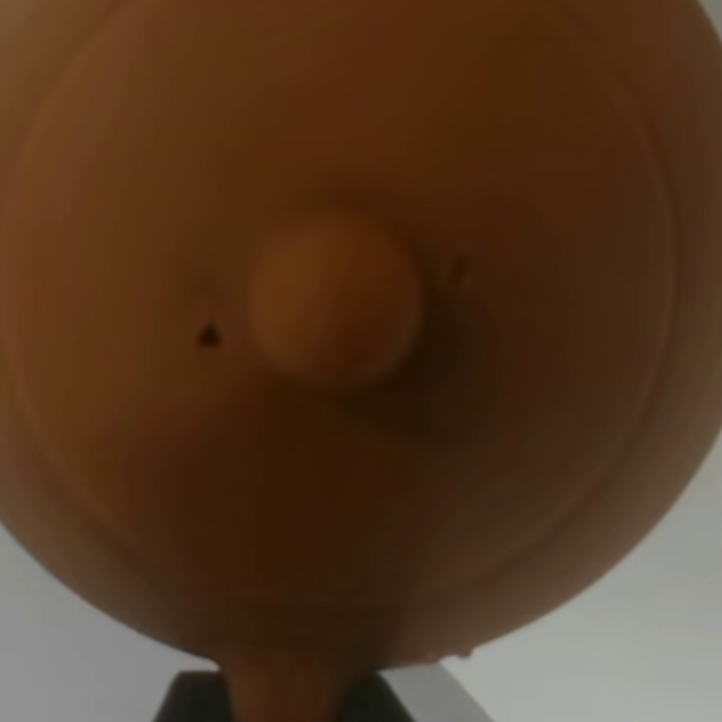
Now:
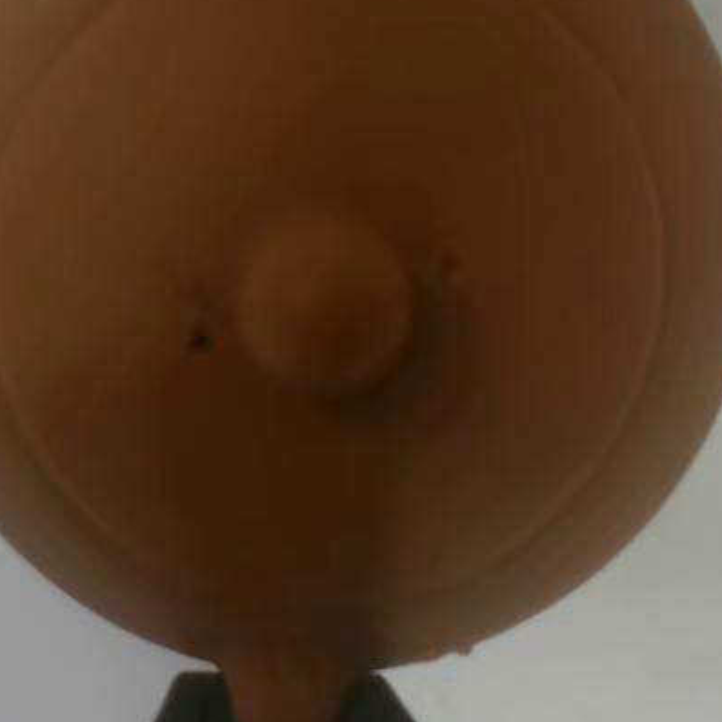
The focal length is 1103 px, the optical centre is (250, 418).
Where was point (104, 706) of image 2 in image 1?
out of view
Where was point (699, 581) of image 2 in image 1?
out of view
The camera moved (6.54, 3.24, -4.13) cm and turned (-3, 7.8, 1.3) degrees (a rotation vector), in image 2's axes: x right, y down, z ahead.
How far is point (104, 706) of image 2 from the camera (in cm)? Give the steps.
Match in image 1: out of view, so can't triangulate
Depth ~ 39.4 cm
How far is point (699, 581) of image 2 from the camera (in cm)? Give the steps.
Match in image 1: out of view, so can't triangulate
Depth ~ 28.1 cm
